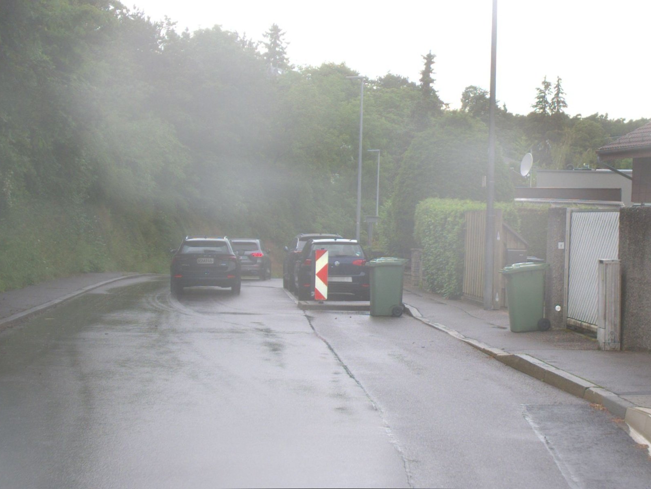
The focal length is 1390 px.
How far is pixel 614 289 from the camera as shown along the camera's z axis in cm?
1770

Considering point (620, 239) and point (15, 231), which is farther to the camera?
point (15, 231)

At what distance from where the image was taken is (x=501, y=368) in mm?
16510

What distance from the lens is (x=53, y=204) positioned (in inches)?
1671

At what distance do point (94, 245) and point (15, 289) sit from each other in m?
16.5

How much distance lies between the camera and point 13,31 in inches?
951

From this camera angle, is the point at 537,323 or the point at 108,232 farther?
the point at 108,232

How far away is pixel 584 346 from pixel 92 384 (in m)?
7.53

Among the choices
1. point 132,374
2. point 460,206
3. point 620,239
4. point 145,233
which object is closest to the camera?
point 132,374

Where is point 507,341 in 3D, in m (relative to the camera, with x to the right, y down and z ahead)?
(2.55, 1.35, 19.56)

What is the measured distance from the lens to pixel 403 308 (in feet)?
85.9

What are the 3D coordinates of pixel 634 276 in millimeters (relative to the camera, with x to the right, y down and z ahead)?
(3890, 402, 17550)

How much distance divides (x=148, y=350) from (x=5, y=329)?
3.99m

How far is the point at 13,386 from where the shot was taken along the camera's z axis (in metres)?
13.6

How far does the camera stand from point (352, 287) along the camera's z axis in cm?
3225

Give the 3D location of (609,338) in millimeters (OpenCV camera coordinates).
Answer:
(3617, 1184, 17756)

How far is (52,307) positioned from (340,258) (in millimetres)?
5732

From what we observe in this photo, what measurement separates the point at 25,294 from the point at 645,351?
16.0m

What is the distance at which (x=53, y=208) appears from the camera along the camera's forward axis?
4245cm

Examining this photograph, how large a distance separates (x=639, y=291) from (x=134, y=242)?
4532 cm

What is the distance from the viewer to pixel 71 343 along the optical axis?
18.7 m

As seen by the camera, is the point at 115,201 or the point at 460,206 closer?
the point at 460,206

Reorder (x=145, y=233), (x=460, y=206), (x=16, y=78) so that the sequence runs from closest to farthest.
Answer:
(x=16, y=78)
(x=460, y=206)
(x=145, y=233)
